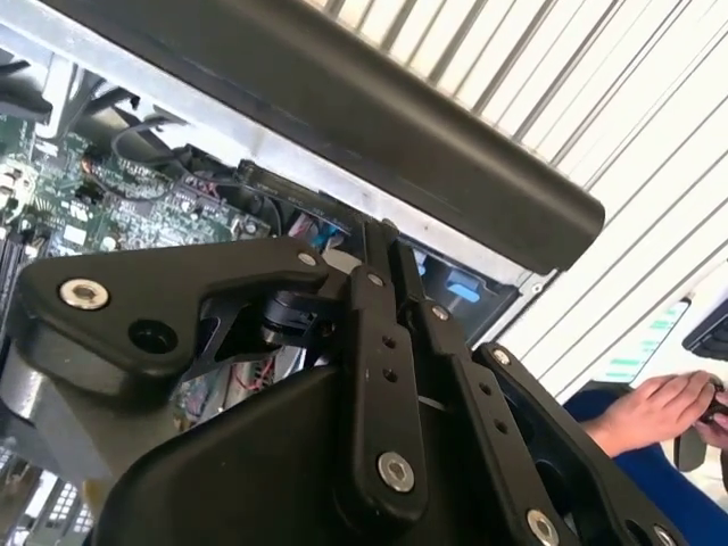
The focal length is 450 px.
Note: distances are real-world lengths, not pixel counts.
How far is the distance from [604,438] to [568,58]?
1.936ft

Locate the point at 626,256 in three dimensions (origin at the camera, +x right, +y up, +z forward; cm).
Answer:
(24.1, 1.5, 41.0)

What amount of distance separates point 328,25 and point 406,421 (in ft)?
0.413

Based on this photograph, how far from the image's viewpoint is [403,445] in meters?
0.070

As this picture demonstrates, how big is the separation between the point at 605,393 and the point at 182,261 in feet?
2.581

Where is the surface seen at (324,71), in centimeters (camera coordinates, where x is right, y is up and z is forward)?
(-1.2, 6.5, 14.4)

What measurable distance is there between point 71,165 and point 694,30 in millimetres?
436

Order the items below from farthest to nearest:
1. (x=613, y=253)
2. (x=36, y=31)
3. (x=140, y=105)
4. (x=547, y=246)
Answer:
(x=613, y=253)
(x=140, y=105)
(x=547, y=246)
(x=36, y=31)

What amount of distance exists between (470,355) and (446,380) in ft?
0.065

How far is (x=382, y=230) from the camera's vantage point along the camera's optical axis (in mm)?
150

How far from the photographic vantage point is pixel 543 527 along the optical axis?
66 millimetres

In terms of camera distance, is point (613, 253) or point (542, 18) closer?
point (542, 18)

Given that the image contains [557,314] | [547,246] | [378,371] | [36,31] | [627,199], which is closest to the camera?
[378,371]

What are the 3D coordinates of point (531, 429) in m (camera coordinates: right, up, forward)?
(0.038, -0.036, 0.102)

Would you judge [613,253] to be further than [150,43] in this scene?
Yes

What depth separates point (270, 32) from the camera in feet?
0.448

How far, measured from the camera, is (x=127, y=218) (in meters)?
0.324

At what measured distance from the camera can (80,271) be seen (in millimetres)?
71

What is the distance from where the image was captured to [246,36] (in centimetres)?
13.6

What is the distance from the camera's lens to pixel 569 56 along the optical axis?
1.018ft

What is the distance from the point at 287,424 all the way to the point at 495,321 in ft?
0.522

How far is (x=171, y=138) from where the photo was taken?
29.8 cm

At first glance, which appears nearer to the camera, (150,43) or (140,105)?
(150,43)
